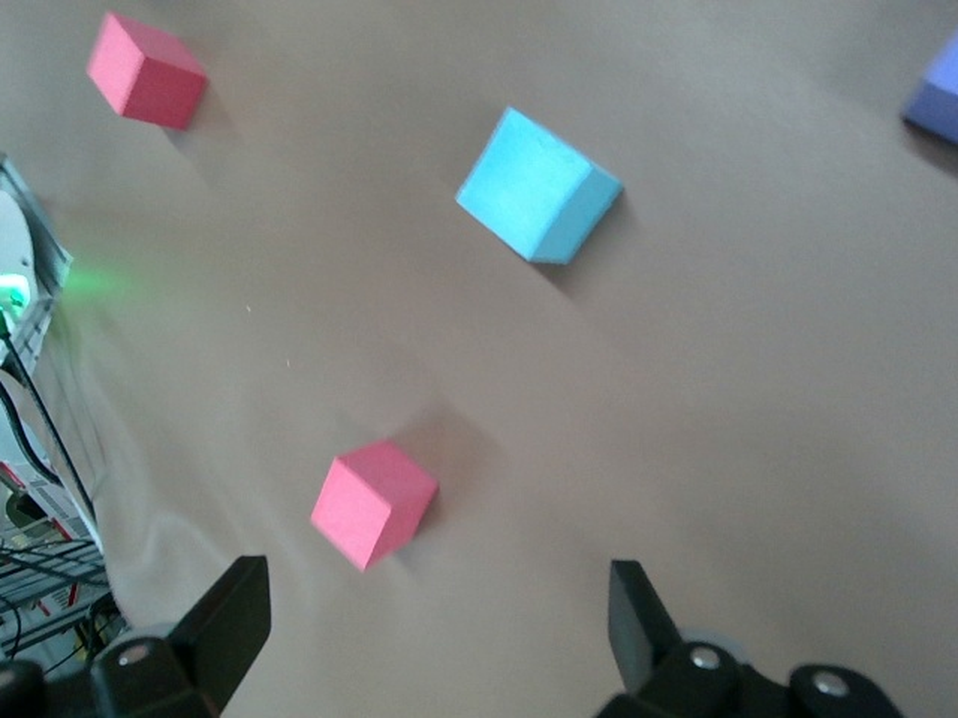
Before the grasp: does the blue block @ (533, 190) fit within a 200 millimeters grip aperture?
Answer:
Yes
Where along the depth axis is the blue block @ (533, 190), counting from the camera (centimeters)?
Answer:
Approximately 31.6 centimeters
